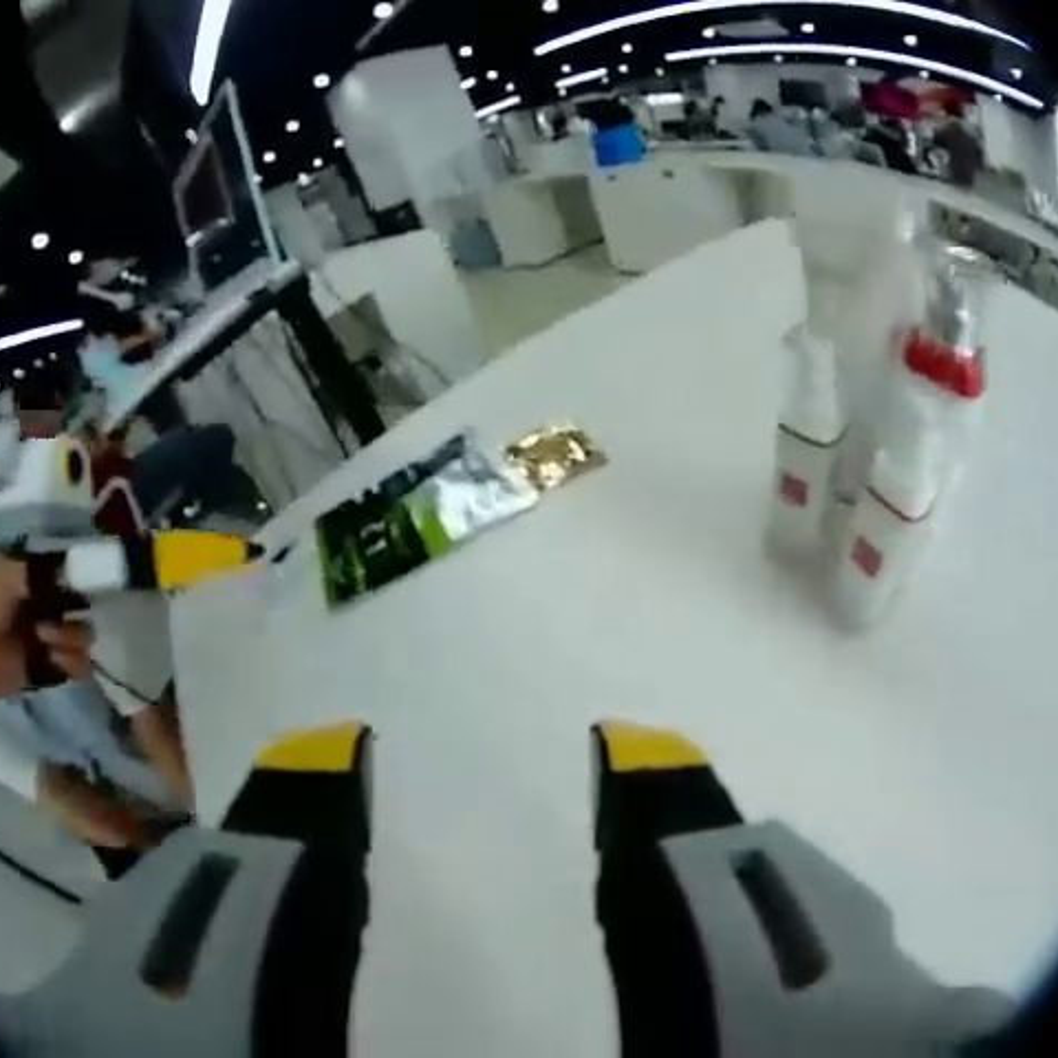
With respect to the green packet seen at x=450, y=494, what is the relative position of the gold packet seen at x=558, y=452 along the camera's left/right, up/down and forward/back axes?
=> Right: 7.9 centimetres, up: 3.0 centimetres, back: 0.9 centimetres
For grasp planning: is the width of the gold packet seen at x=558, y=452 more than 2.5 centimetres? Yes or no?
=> Yes
